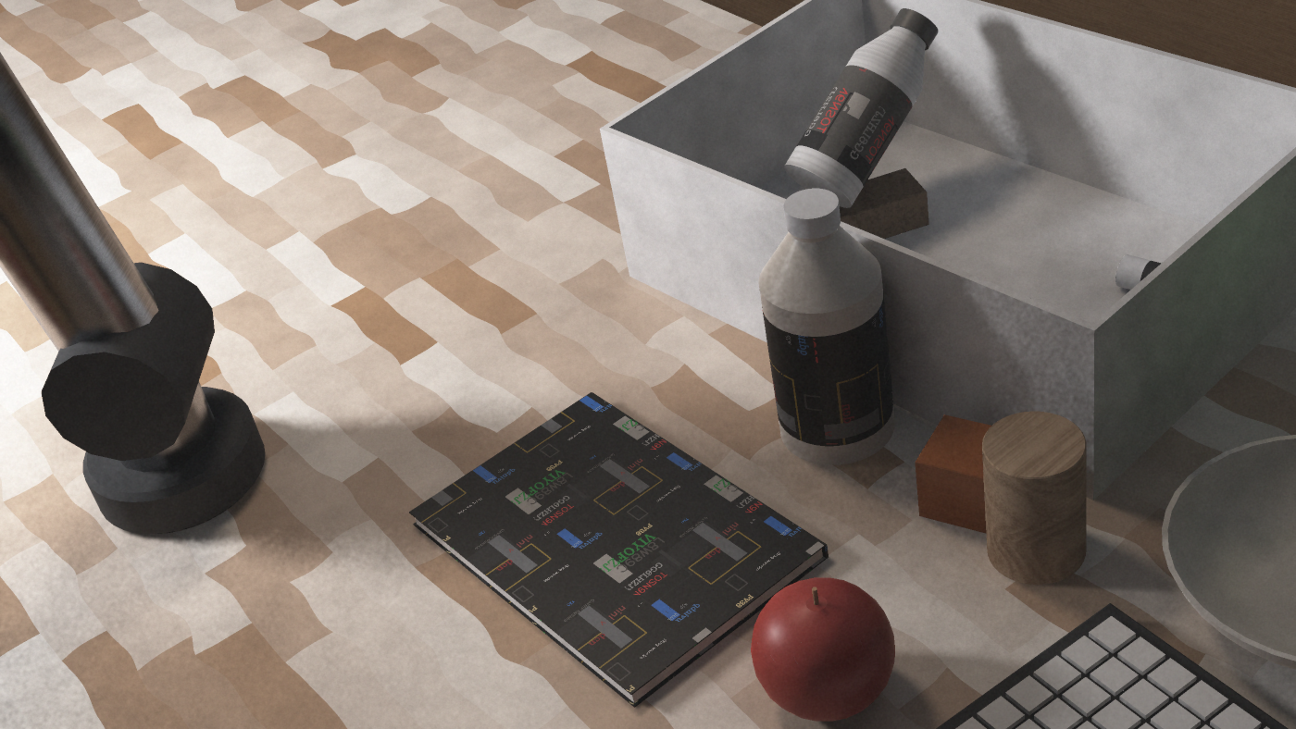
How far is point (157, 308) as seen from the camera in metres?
1.004

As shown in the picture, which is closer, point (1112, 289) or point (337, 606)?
point (337, 606)

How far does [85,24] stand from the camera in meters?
1.664

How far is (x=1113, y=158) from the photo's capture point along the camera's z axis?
44.97 inches

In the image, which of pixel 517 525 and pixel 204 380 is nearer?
pixel 517 525

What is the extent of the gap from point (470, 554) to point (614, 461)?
106 millimetres

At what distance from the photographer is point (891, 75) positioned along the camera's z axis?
1.113m

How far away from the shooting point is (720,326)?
1.118m

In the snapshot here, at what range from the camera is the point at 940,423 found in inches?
37.23

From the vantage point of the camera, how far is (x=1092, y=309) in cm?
106.5

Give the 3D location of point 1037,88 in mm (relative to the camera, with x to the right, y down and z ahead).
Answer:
(267, -190, 1159)

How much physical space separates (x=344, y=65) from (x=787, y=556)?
2.524 ft

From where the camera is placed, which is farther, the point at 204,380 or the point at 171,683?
the point at 204,380

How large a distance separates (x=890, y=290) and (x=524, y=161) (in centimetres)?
44.0

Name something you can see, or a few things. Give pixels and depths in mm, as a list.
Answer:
- bottle (827, 337): 936 mm

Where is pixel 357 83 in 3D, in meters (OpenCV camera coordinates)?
(-0.253, -0.245, 1.473)

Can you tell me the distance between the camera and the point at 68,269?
948 mm

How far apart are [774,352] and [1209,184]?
33.6cm
